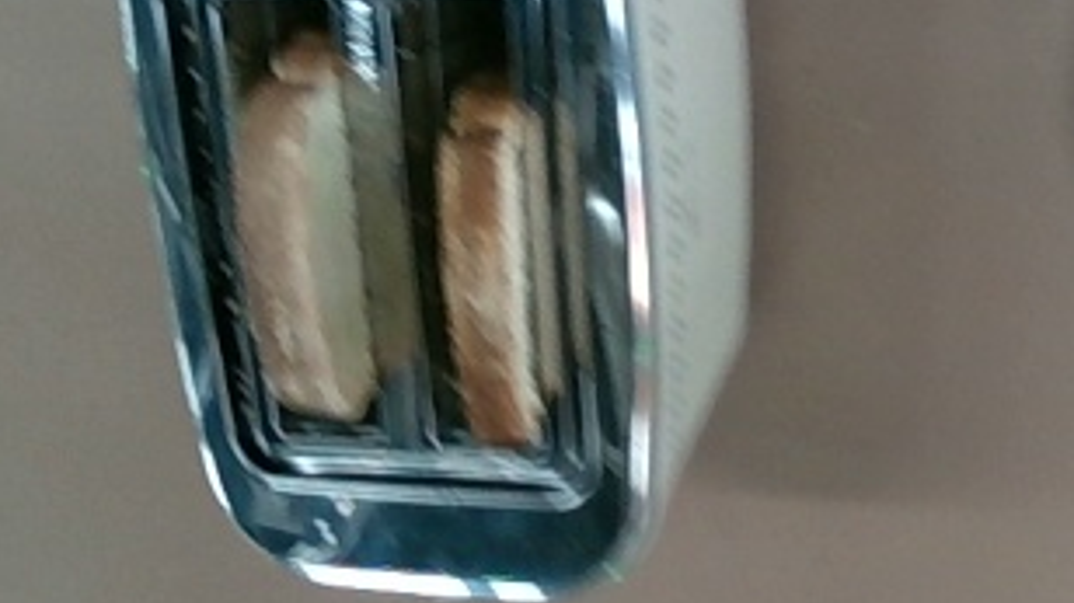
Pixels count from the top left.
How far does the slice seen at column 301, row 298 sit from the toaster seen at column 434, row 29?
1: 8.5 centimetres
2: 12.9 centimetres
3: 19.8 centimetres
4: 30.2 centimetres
1: 8.5 centimetres
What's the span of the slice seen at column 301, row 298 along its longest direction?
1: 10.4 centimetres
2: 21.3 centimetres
1: 10.4 centimetres
